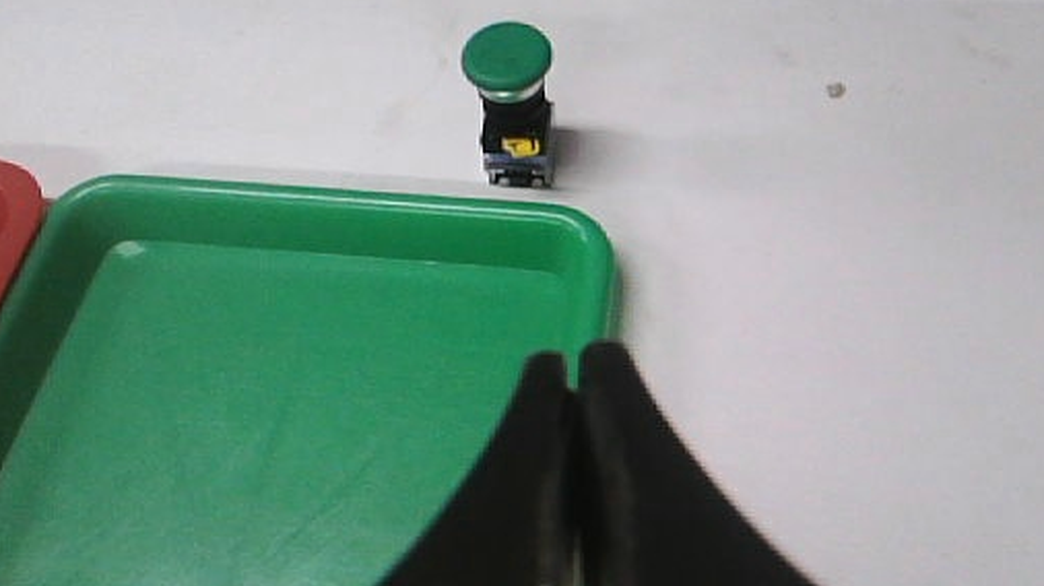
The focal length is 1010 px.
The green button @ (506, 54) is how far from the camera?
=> About 0.421 meters.
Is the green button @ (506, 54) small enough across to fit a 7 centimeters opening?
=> yep
